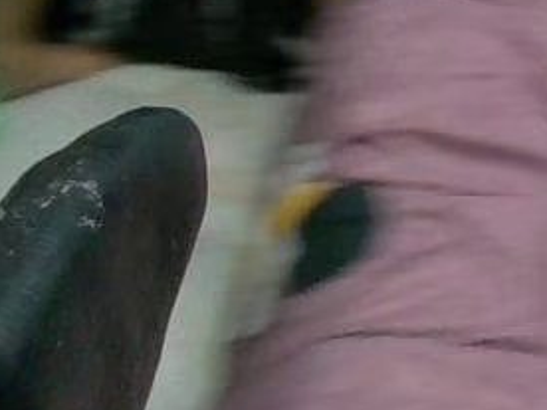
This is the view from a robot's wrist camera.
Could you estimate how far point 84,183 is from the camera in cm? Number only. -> 7.7
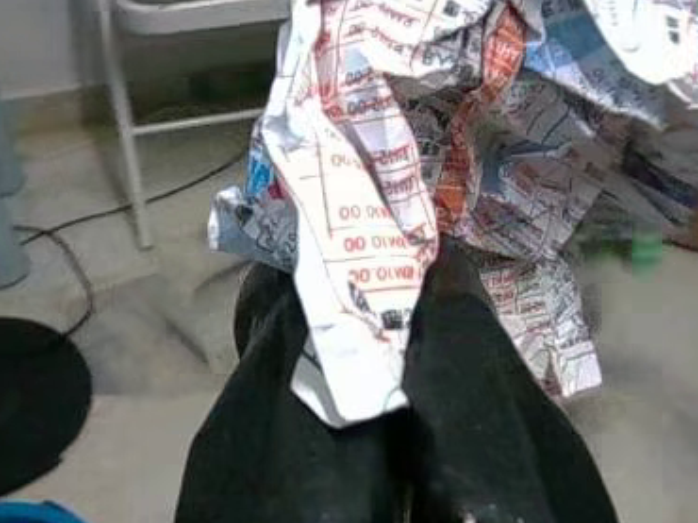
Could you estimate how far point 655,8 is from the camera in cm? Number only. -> 9.0
